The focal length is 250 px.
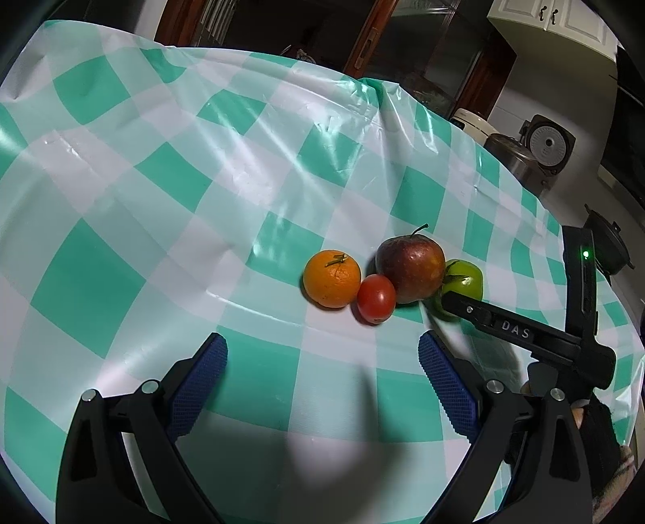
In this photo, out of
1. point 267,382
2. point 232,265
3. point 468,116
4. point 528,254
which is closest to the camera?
point 267,382

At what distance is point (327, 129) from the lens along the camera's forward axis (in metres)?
0.232

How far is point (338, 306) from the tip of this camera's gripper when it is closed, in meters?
0.058

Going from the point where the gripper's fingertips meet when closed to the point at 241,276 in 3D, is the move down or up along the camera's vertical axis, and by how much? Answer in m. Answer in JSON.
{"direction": "up", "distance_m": 0.027}

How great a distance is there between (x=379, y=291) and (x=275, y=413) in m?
0.115

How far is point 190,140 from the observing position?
174 millimetres

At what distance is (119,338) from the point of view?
10.0 cm

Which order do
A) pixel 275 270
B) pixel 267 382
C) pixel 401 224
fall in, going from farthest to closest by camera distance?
pixel 401 224
pixel 275 270
pixel 267 382

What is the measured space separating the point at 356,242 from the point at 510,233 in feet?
0.835

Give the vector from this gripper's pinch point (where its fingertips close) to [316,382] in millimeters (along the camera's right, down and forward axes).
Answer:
(-4, 39, 14)

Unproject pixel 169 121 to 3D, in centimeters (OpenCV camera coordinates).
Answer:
(-13.4, -12.7, 15.8)

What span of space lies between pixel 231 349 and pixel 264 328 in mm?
28

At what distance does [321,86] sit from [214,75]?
0.124m

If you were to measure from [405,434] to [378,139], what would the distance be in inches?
10.84

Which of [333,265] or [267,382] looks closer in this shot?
[267,382]

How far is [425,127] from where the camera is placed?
241 millimetres

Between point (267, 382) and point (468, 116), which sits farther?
point (468, 116)

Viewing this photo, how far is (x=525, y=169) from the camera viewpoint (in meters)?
0.611

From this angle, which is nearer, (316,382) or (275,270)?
(316,382)

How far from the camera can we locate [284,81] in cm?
21.6

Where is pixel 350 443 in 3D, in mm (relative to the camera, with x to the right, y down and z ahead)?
(16, 105, 120)

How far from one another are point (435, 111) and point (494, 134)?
2.084ft

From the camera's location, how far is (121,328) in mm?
103

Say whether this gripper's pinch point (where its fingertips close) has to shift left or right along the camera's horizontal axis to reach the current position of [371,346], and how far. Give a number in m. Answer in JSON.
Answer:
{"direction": "right", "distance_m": 0.037}

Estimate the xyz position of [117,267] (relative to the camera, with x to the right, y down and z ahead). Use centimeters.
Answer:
(-11.4, 0.1, 10.1)

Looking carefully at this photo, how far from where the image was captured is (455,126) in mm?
255

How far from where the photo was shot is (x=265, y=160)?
0.216 m
